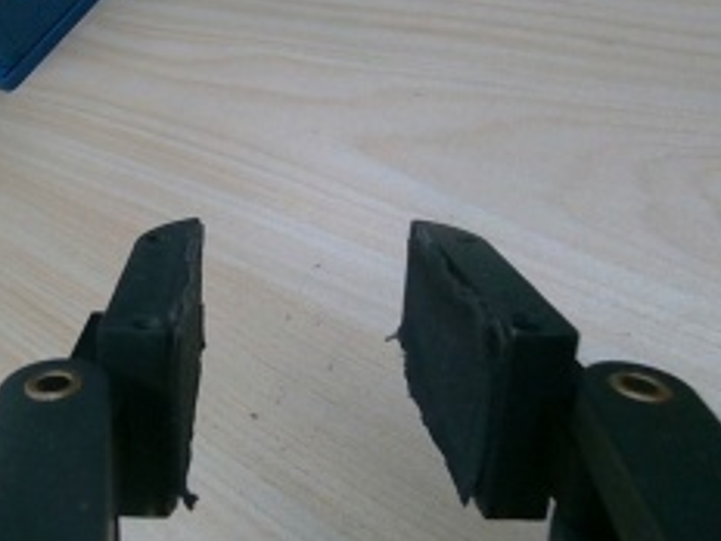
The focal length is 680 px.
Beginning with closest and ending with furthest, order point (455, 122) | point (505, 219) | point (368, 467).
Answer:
point (368, 467) → point (505, 219) → point (455, 122)

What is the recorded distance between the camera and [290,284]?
0.601 ft

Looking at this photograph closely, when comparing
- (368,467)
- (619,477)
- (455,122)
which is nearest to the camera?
(619,477)

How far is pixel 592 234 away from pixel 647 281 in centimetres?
1.7

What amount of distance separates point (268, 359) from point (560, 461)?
0.10 m

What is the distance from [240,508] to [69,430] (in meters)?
0.10

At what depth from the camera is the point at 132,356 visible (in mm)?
72

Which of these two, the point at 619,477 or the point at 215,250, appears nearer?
the point at 619,477

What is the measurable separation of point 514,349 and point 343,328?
102 millimetres

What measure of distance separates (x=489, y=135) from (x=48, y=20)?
0.659 ft

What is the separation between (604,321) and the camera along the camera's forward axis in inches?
6.34

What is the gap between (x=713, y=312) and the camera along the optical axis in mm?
158

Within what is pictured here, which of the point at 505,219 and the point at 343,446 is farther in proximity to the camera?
the point at 505,219

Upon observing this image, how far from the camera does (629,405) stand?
7.1cm

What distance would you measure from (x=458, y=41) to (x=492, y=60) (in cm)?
1.5

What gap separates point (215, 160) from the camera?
215mm

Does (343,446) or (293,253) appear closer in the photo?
(343,446)

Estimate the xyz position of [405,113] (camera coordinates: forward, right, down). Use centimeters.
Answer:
(20.8, 1.3, -4.8)

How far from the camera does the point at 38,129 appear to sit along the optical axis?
24.6 cm

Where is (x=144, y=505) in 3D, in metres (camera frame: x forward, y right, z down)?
(0.078, -0.025, 0.028)

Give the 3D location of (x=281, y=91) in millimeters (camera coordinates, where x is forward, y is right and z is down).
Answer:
(226, -27, -61)

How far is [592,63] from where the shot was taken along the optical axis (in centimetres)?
20.2

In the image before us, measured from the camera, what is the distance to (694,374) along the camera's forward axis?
0.15 metres
